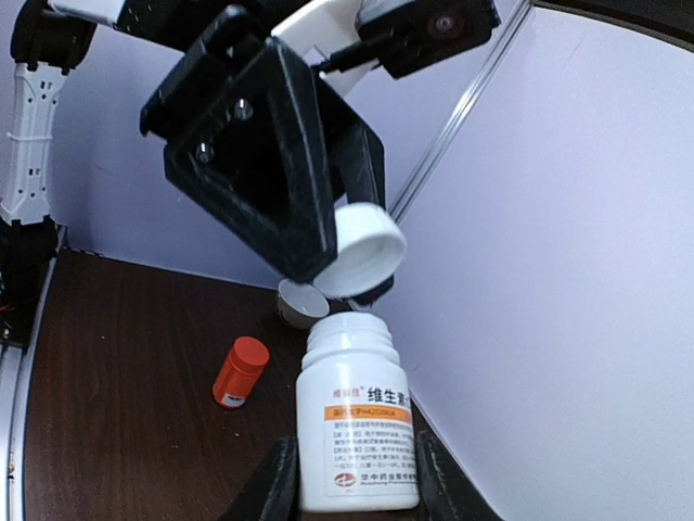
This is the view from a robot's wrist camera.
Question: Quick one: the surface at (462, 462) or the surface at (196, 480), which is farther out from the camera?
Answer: surface at (462, 462)

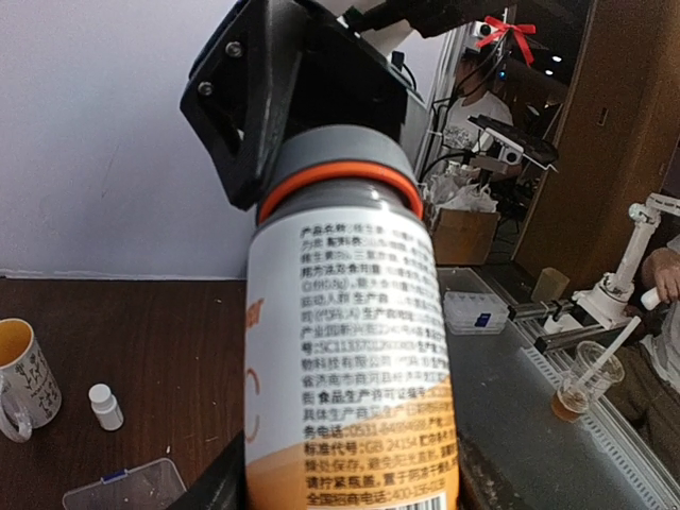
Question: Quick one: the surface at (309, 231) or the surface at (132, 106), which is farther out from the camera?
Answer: surface at (132, 106)

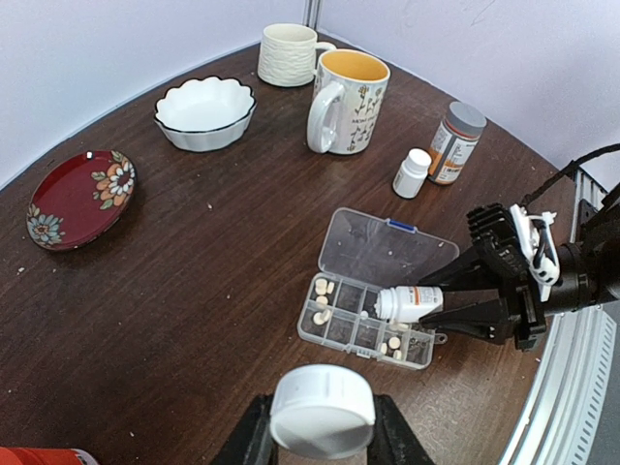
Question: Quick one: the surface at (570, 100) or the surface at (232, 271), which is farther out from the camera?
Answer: surface at (570, 100)

